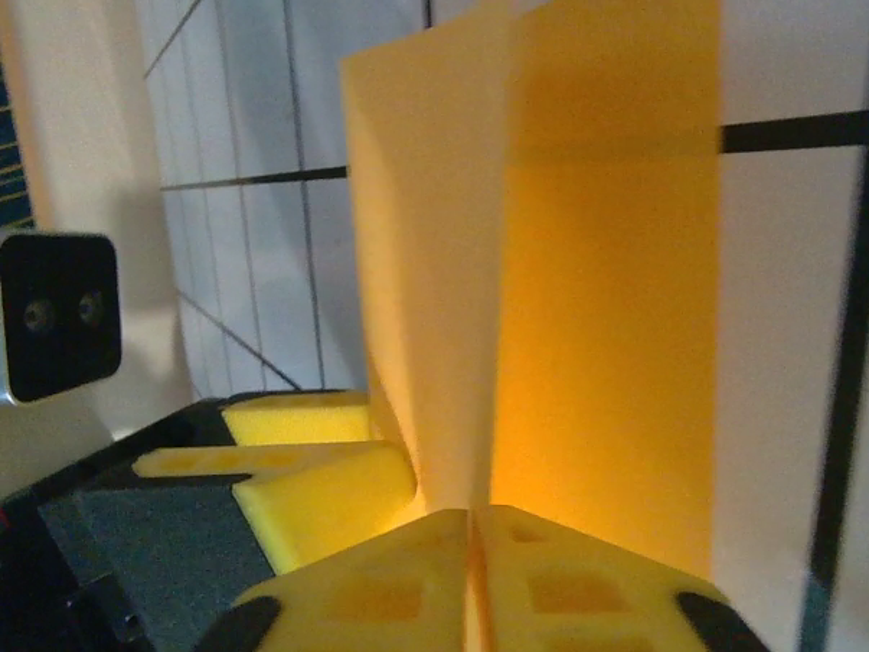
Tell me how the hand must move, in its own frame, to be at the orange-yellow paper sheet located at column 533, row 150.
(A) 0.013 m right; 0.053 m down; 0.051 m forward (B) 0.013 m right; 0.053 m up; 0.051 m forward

B

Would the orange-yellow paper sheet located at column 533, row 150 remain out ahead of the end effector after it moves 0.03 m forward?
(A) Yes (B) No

A

